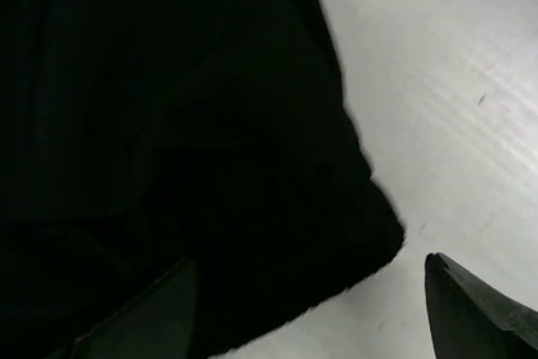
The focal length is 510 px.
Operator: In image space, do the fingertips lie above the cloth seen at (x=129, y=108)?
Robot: No.
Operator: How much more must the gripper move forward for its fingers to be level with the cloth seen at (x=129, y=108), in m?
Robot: 0.040 meters in the pointing direction.
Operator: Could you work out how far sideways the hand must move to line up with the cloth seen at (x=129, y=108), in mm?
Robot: 55 millimeters left, more or less.
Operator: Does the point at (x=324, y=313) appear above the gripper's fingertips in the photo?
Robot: No.
